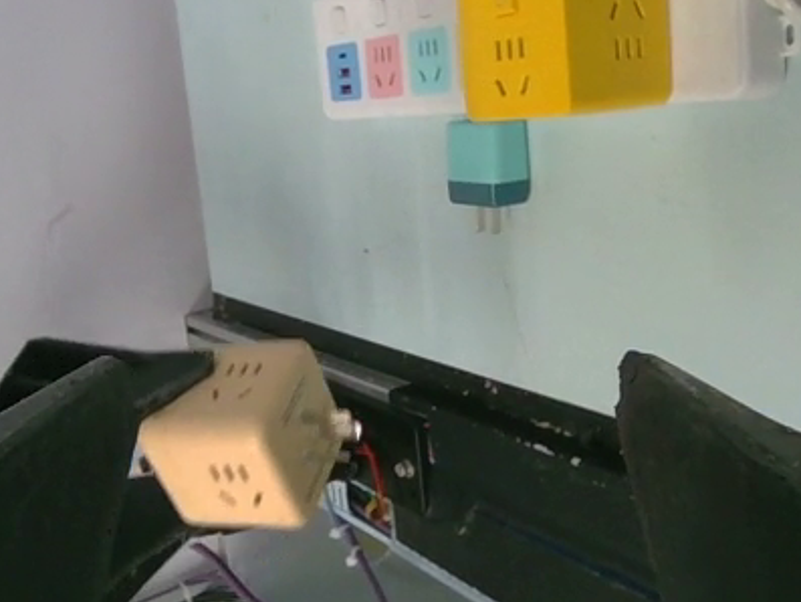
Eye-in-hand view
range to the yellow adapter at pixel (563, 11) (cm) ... 31
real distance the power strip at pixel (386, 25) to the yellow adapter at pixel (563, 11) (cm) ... 20
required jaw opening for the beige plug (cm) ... 7
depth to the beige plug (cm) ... 32
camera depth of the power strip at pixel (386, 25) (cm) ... 49
